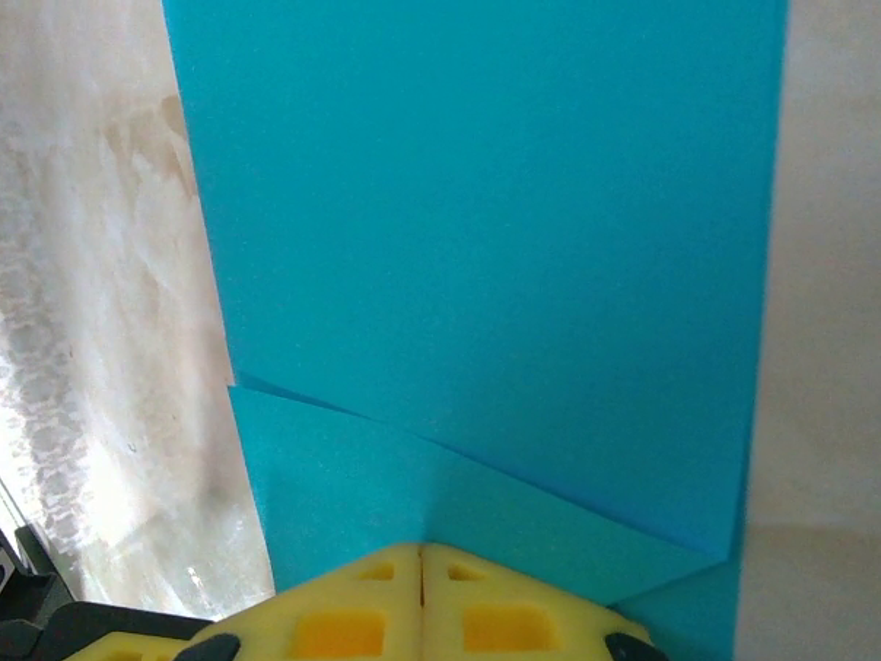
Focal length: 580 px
- How far should the fingers shift up or down, in the wrist frame, to be in line with the paper seen at (490, 218)? A rough figure will do.
- Just 0.06 m up.
